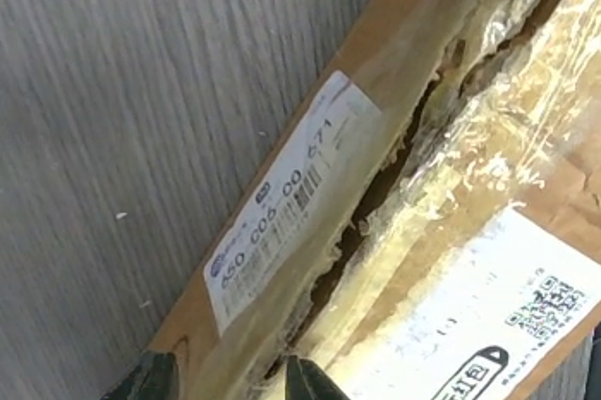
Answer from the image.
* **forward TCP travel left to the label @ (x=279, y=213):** 5 centimeters
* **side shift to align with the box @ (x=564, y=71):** 6 centimeters to the right
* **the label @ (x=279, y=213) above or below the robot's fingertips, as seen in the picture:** above
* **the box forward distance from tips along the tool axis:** 3 centimeters
